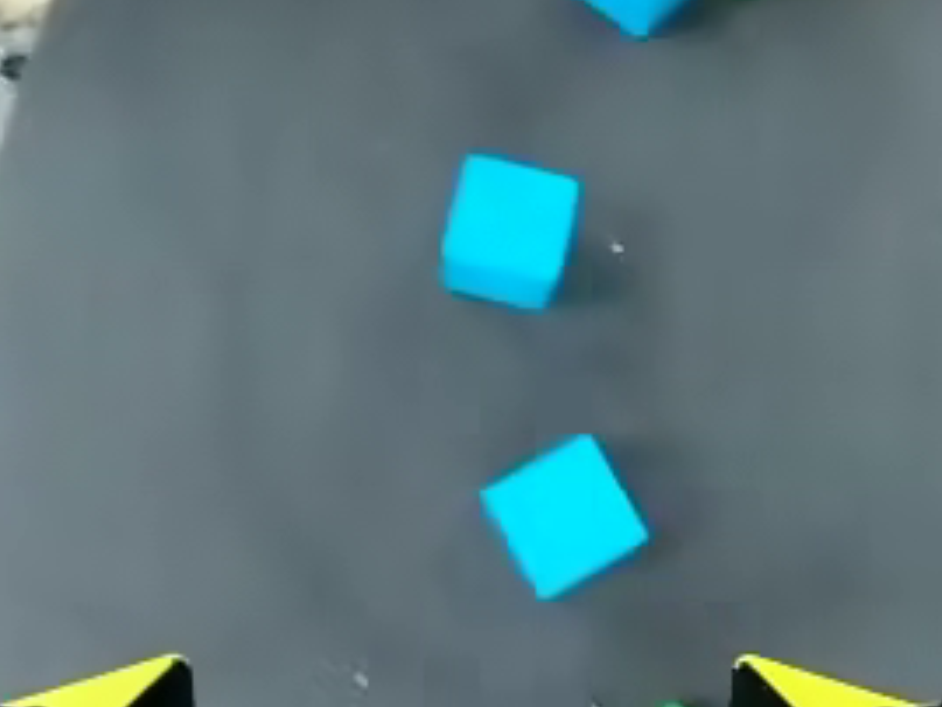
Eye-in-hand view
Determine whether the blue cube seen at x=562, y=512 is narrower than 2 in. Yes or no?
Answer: Yes.
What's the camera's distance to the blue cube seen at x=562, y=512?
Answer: 7.1 in or so.
